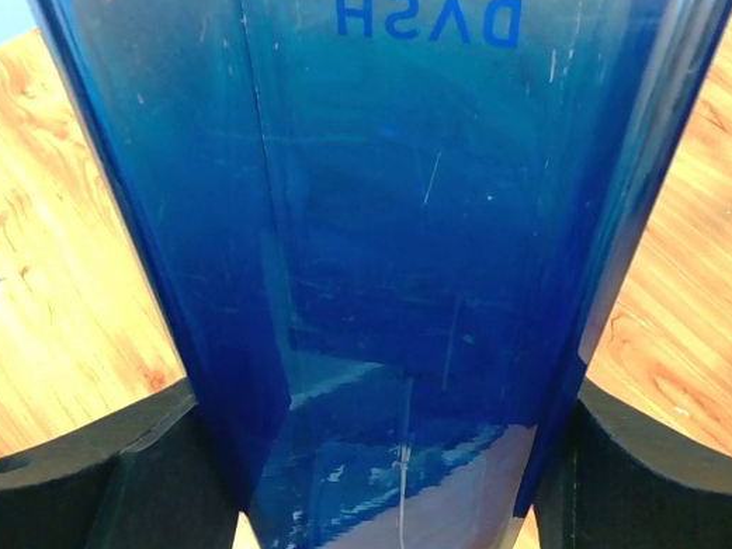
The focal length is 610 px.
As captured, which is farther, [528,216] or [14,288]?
[14,288]

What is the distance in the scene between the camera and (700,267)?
40.8 cm

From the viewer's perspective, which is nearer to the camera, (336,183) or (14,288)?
(336,183)

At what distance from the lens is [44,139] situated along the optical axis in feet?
1.600

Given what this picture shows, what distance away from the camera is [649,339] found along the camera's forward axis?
386 millimetres

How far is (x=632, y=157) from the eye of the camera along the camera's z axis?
6.2cm

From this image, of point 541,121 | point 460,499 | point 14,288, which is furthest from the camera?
point 14,288

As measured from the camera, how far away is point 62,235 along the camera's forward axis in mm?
446

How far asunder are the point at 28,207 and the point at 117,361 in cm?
14.8

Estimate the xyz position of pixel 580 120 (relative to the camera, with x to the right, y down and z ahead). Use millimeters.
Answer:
(22, -16, 60)

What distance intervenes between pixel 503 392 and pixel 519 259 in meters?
0.025

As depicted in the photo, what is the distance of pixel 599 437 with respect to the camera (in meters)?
0.084

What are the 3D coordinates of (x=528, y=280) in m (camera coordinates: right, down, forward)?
(0.020, 0.001, 0.073)

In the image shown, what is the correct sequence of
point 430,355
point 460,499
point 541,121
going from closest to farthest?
point 541,121 < point 430,355 < point 460,499

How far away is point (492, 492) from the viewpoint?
103 millimetres

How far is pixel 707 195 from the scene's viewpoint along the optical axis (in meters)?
0.434

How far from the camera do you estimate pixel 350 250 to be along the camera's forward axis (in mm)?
73

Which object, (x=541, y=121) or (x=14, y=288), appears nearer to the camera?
(x=541, y=121)

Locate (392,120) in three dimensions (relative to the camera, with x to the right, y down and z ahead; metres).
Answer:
(0.003, -0.016, 0.062)

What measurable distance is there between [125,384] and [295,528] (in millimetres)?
308

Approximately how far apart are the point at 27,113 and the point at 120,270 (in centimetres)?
17.5

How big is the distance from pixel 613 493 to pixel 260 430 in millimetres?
54
